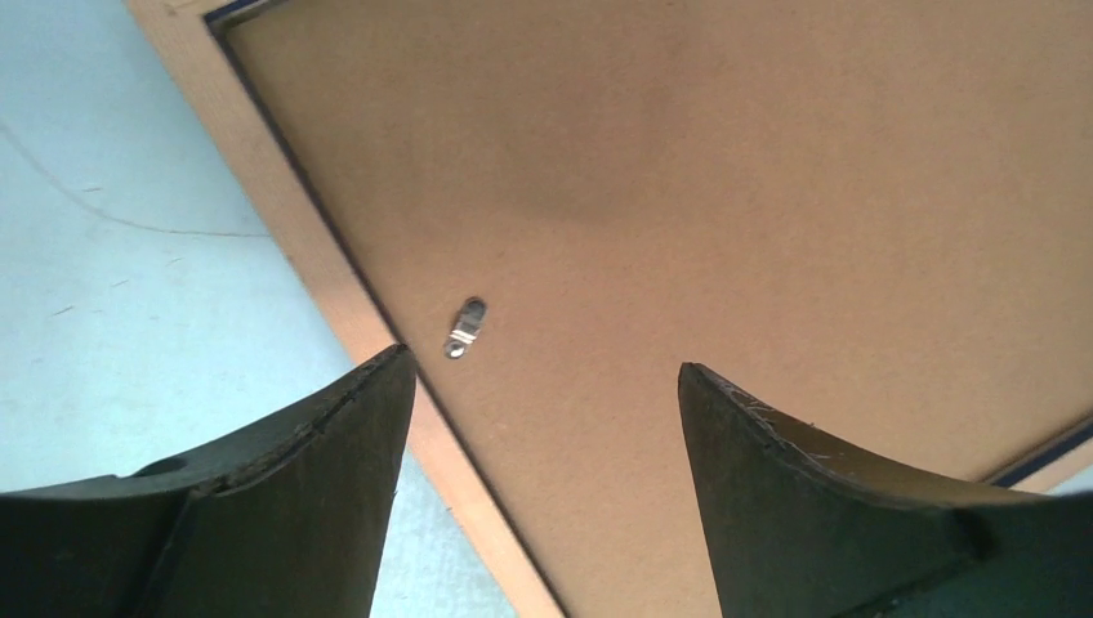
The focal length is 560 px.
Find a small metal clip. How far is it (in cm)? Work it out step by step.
Pixel: (472, 314)
Endpoints: (453, 358), (479, 299)
Apparent size = √((479 - 453)² + (358 - 299)²) = 64 px
Physical size ≈ 2.4 cm
Depth = focal length · physical size / apparent size = 560 · 2.4 / 64 = 21.0 cm
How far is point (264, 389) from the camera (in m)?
0.190
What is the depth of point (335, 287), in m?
0.186
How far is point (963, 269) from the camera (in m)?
0.242
